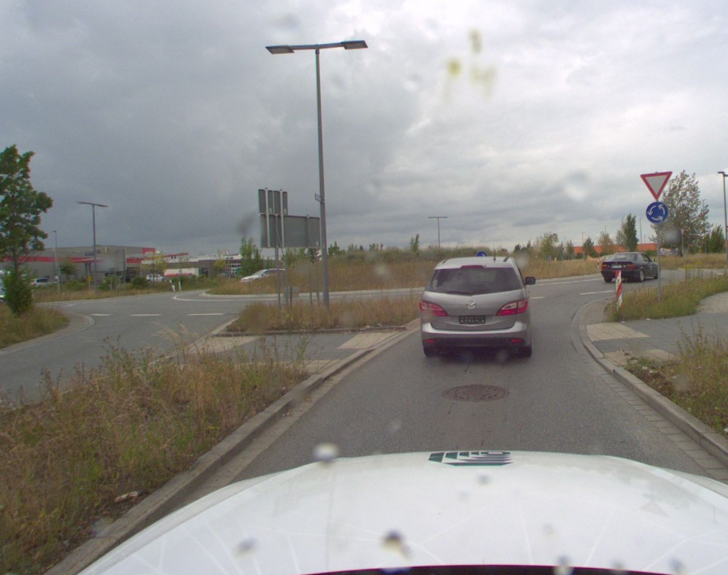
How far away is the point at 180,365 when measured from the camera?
6.22m

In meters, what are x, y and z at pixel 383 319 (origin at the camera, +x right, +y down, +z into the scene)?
(0.54, 0.72, 11.77)

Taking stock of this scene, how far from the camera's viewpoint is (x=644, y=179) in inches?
480

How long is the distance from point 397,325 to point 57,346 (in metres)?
7.65

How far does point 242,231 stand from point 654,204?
2392 inches

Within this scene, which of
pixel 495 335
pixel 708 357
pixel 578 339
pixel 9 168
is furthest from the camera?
pixel 9 168

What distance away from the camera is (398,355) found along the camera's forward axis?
27.4ft

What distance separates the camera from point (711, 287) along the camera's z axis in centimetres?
1361

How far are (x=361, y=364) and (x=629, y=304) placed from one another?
24.6ft

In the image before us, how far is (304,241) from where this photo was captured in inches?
580

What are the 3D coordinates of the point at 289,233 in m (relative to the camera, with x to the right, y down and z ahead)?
(-1.89, -1.50, 14.45)

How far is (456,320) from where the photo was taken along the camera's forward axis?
7162 millimetres

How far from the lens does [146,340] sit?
12.6m

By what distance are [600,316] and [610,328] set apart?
207 cm

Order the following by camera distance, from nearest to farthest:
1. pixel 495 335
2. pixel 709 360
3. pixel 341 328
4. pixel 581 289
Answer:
pixel 709 360 < pixel 495 335 < pixel 341 328 < pixel 581 289

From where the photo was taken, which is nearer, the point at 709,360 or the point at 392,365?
the point at 709,360

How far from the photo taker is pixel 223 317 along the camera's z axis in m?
17.0

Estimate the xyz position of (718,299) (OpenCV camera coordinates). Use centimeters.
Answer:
(974, 38, 1214)

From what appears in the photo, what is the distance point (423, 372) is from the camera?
7.36 m

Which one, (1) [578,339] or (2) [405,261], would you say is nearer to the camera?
(1) [578,339]

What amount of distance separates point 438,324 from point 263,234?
7837mm

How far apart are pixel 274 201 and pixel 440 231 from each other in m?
48.4

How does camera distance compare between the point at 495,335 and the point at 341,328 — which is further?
the point at 341,328
